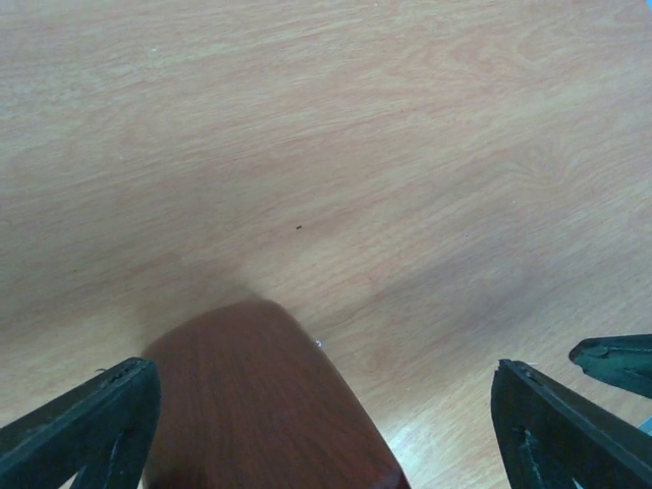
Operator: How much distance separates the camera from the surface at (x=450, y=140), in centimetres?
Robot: 32.6
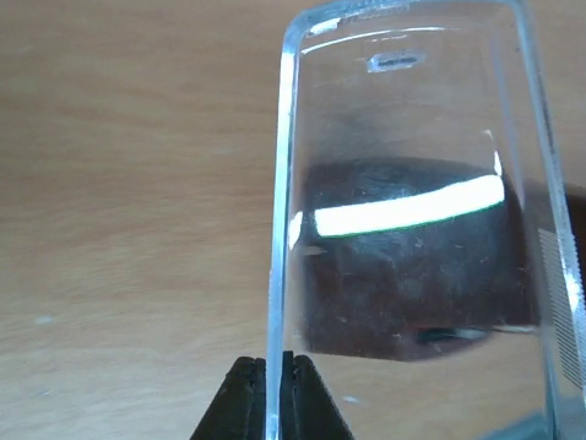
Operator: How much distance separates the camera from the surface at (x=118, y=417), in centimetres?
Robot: 20.9
